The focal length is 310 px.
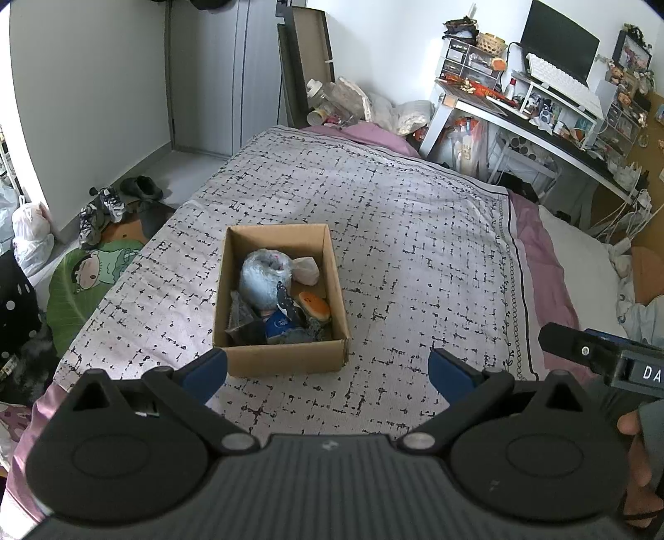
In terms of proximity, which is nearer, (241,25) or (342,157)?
(342,157)

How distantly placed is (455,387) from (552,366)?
1.625 feet

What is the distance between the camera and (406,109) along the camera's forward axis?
3.294 feet

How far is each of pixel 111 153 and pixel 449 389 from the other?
1683mm

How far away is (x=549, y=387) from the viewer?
69 millimetres

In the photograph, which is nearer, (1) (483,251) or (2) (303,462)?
(2) (303,462)

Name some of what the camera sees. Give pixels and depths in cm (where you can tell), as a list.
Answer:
- pale pouch (306, 269): 46.2 cm
- grey-blue plush (263, 276): 40.1 cm
- patterned bedspread (415, 233): 60.9 cm
- cardboard box (281, 357): 33.6 cm
- block (647, 372)
- orange bun-shaped toy (316, 306): 42.8 cm

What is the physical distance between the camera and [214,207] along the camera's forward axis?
1.935 feet

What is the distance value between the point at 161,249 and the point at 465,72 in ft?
3.744

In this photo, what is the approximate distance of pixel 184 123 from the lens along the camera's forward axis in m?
1.504

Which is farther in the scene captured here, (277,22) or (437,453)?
(277,22)

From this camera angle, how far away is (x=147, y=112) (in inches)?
50.81

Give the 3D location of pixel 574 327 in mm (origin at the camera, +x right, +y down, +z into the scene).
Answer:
(497, 102, 472)

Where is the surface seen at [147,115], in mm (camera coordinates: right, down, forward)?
(-989, -880, 1307)

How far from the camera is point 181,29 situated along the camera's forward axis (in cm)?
108.1

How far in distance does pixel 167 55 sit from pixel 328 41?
91.3 cm

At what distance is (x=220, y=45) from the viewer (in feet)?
3.729

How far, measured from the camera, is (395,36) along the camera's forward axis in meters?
0.959
